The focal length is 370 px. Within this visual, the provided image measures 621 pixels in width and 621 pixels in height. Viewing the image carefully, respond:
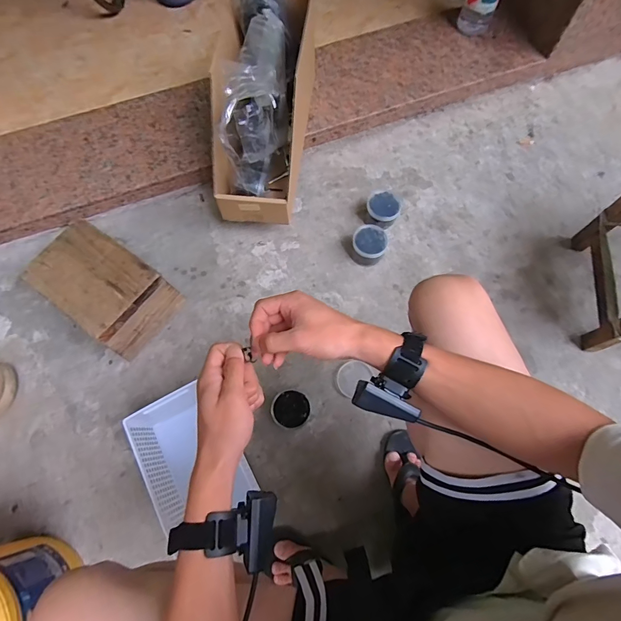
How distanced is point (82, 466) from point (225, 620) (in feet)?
1.930

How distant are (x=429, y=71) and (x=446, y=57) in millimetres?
62

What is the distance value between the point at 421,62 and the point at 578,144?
46.4 centimetres

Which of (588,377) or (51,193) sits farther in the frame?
(51,193)

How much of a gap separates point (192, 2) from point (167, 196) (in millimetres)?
654

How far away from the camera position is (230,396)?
37.1cm

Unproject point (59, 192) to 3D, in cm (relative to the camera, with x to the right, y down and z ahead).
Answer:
(-60.0, -28.2, 87.4)

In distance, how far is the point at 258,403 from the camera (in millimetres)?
423

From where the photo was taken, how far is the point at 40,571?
1.943ft

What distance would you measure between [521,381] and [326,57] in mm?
982

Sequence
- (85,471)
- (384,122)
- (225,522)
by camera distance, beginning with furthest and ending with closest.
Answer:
(384,122) > (85,471) > (225,522)

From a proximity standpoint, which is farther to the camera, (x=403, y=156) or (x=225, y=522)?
(x=403, y=156)

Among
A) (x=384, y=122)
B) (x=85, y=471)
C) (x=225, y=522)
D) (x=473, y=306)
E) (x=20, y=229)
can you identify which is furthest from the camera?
(x=384, y=122)

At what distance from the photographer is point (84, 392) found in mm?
796

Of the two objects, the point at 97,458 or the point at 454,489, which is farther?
the point at 97,458

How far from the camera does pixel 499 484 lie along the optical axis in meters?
0.405

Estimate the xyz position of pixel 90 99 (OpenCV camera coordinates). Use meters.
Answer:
(-0.600, -0.578, 1.000)

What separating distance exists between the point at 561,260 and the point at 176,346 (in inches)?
36.52

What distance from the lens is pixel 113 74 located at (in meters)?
1.021

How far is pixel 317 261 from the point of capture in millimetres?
901

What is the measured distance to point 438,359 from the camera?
368 mm

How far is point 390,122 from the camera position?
987mm

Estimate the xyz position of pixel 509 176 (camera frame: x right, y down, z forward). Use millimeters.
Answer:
(516, -348, 949)
